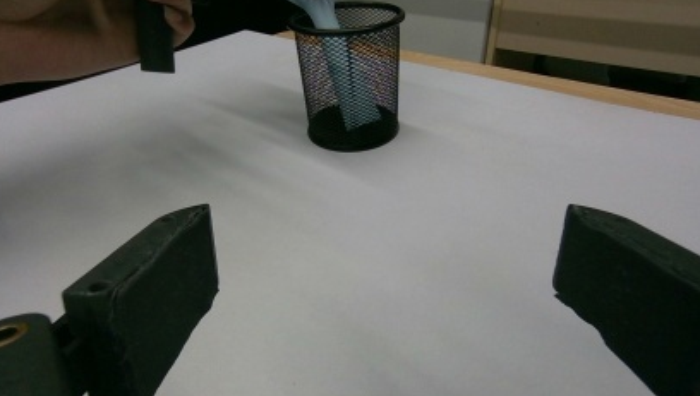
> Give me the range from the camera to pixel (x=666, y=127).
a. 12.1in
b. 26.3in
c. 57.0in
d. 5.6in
a. 12.1in
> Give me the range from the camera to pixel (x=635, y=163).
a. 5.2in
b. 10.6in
b. 10.6in
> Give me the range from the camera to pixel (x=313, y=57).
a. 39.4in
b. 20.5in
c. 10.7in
c. 10.7in
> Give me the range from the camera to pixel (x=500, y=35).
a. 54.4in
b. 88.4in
a. 54.4in
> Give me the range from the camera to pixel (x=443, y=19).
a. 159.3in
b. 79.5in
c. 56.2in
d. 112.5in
c. 56.2in
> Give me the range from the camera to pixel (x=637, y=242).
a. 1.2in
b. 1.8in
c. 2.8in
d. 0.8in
c. 2.8in
